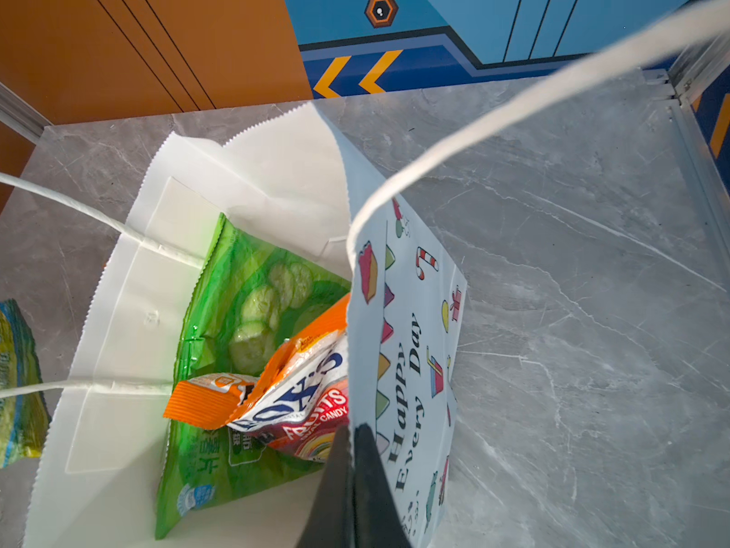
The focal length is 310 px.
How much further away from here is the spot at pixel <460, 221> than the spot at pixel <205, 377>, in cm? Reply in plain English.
23.6 centimetres behind.

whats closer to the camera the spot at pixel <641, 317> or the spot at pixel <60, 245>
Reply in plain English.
The spot at pixel <641, 317>, I think.

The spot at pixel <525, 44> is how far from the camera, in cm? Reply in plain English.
That's 46.7 centimetres.

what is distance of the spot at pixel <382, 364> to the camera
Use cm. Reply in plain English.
11.9 centimetres.

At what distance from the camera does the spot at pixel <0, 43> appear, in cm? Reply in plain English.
Roughly 47.9 centimetres from the viewpoint.

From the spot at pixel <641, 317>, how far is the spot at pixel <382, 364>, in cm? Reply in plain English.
About 38.7 centimetres.

